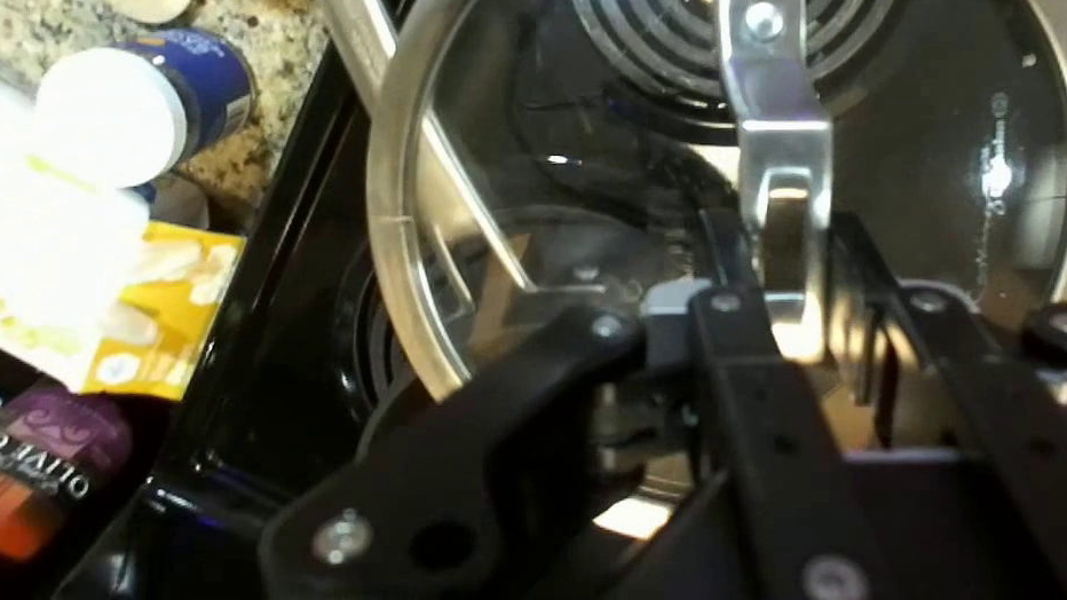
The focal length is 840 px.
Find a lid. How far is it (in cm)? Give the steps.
Location: (110, 111)
Edge pixels: (37, 96), (184, 138)
Size in pixels = sqrt((184 - 37)^2 + (138 - 96)^2) = 153 px
Real size ≈ 6.9 cm
Depth = focal length * real size / size in pixels = 840 * 6.9 / 153 = 37.9 cm
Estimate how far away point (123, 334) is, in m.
0.461
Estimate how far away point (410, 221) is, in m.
0.205
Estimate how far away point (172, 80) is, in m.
0.397
